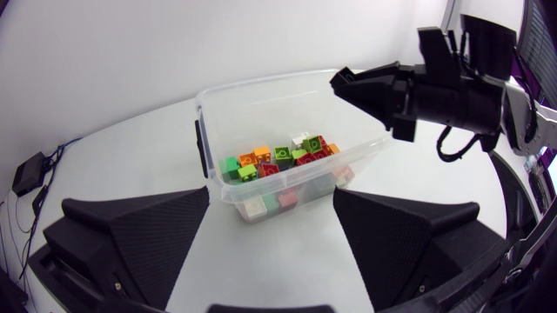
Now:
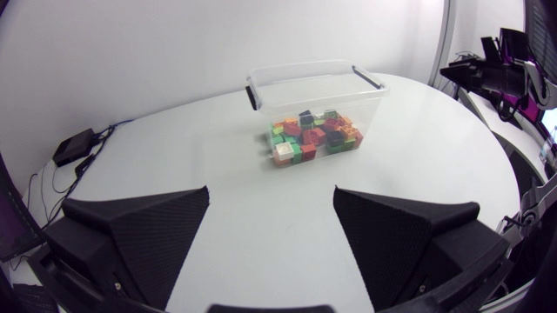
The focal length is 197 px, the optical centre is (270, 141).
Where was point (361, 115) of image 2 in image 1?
[357, 160]
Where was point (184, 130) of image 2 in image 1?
[132, 159]
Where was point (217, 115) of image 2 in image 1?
[169, 135]
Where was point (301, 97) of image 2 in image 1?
[273, 122]
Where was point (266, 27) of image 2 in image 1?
[231, 16]
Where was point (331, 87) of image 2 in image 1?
[314, 106]
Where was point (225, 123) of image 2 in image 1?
[179, 148]
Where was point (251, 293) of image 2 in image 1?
out of view
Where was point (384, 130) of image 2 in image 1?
[375, 156]
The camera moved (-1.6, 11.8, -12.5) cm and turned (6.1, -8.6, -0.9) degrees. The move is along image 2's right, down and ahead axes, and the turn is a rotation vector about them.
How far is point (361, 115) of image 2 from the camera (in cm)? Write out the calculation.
Same point in image 1: (357, 160)
Lens distortion: too large to triangulate
Depth by eye ≈ 38.6 cm
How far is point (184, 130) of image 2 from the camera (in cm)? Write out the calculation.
Same point in image 1: (132, 159)
Lens distortion: too large to triangulate
Depth by eye ≈ 57.1 cm
